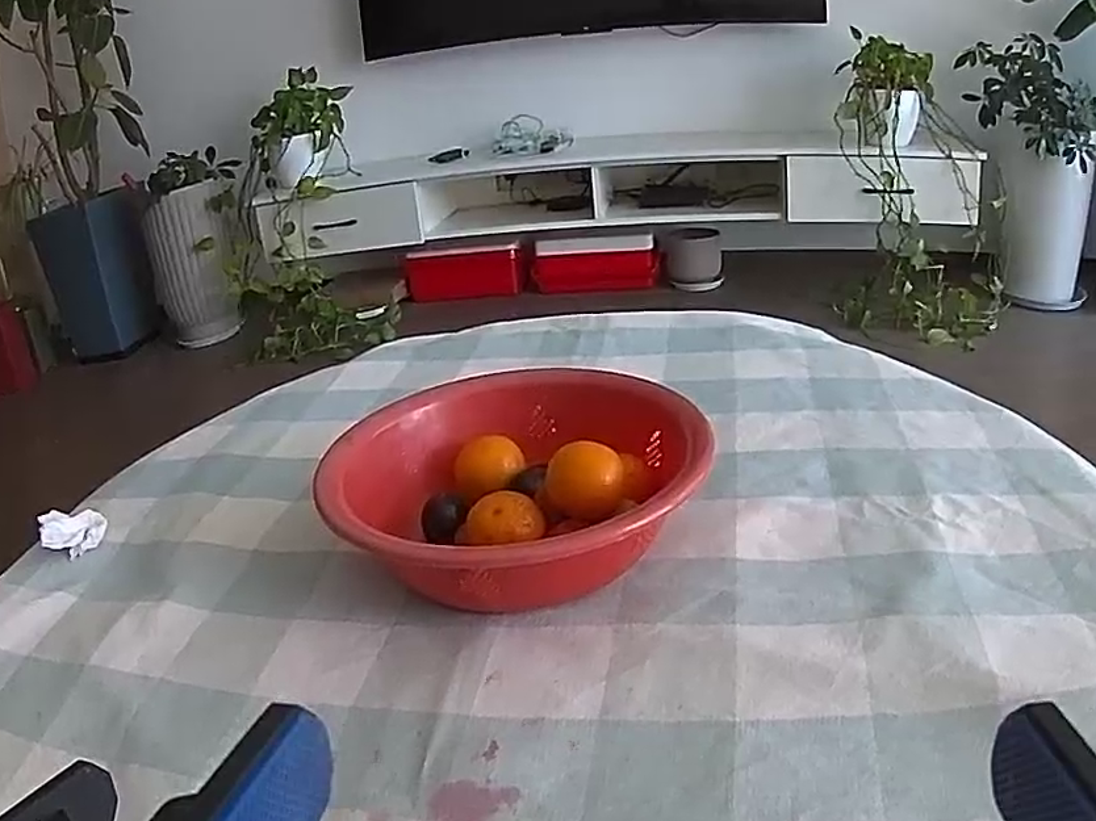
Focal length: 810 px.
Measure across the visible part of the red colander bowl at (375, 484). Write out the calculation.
Physical span ≈ 17.7 cm
Opposite edges: (328, 527), (714, 450)
Span in pixels = sqrt((714 - 328)^2 + (527 - 450)^2) = 394 px
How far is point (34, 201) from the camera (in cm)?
209.3
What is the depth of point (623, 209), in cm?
214.7
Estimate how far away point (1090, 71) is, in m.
1.923
